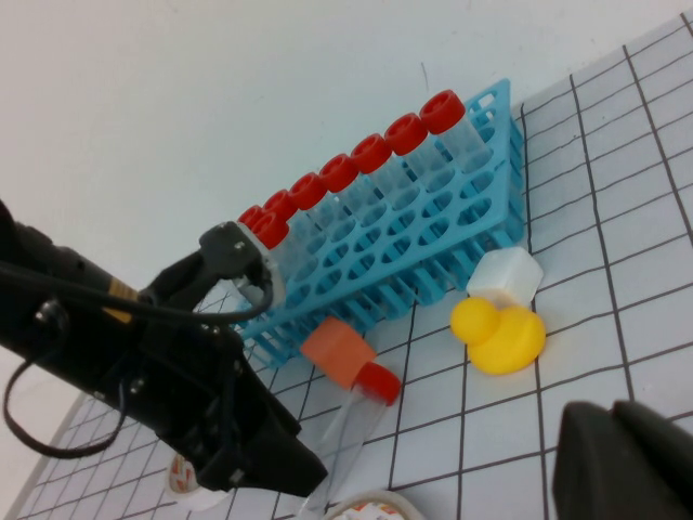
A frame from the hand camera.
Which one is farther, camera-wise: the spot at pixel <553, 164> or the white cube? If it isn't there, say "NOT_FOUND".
spot at pixel <553, 164>

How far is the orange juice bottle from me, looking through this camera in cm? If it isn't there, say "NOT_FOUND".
NOT_FOUND

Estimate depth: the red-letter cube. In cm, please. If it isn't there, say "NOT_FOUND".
NOT_FOUND

